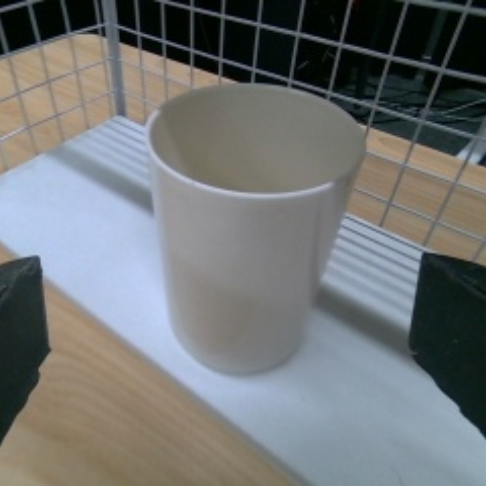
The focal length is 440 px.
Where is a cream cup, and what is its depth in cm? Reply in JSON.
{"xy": [254, 229], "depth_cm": 12.7}
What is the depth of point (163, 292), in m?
0.228
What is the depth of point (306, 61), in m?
1.855
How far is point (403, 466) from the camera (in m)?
0.165
